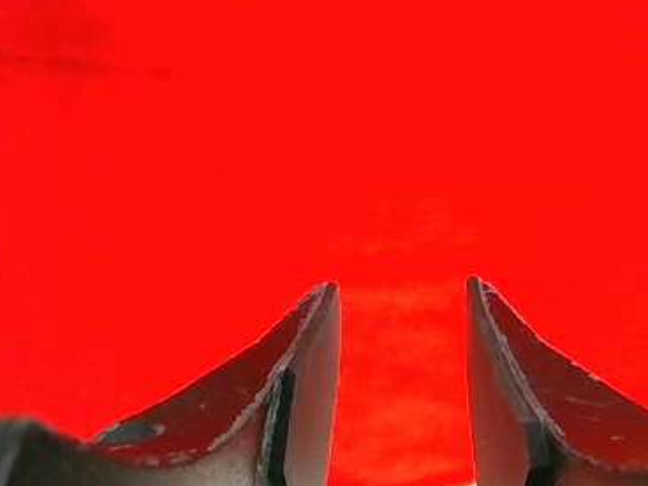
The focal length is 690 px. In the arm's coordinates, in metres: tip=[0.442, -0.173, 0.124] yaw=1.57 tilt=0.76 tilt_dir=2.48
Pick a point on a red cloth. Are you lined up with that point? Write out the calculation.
Red cloth: at (191, 57)
Where the gripper would land if it went straight down: (245, 187)
Error right in the image ≈ -0.014 m
Error up in the image ≈ 0.044 m
Image right, in the arm's axes = (cos(yaw), sin(yaw)) = (cos(1.57), sin(1.57)) = (0.001, 1.000)
Image up, in the arm's axes = (-sin(yaw), cos(yaw)) = (-1.000, 0.001)
Move = error right × image right + error up × image up = -0.014 × (0.001, 1.000) + 0.044 × (-1.000, 0.001) = (-0.044, -0.014) m
Target = tip + move = (0.442, -0.173) + (-0.044, -0.014) = (0.398, -0.187) m
Distance to move = √((-0.044)² + (-0.014)²) = 0.046 m
Lined up (within 0.02 m)? 0.046 ≥ 0.02, so no
